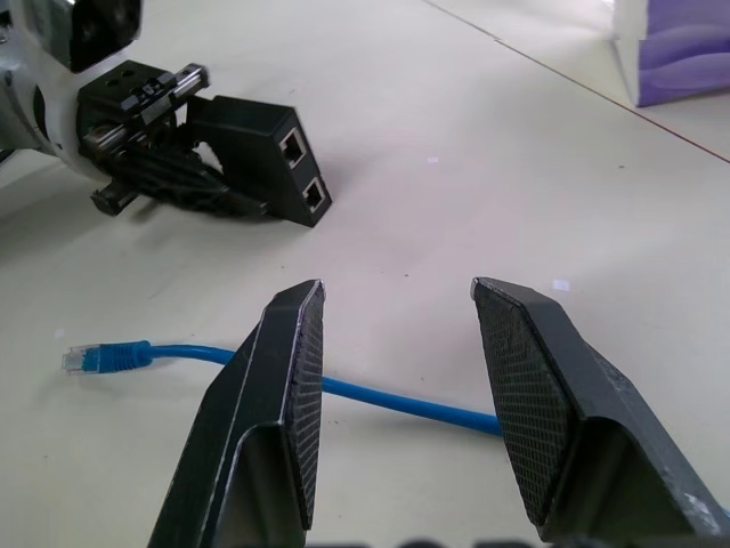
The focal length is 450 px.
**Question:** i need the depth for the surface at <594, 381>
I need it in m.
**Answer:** 0.063 m

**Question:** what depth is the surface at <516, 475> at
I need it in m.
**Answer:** 0.079 m

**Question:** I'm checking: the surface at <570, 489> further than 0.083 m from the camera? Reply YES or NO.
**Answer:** NO

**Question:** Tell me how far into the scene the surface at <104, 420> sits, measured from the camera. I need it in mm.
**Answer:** 174 mm

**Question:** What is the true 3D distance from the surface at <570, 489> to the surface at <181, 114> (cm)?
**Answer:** 25.4 cm

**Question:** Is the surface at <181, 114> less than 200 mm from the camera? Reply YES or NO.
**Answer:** NO

